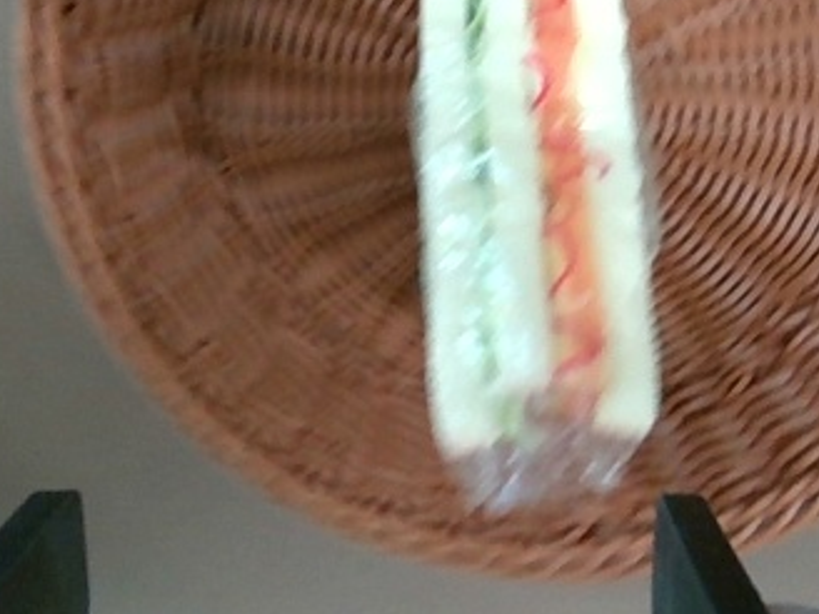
**How far apart are the jaw tips and the basket near [146, 213]? Answer in centimeters.**
roughly 16.2cm

**How far apart are the jaw tips and the sandwich near [540, 263]? Answer in centimeters.**
roughly 7.2cm

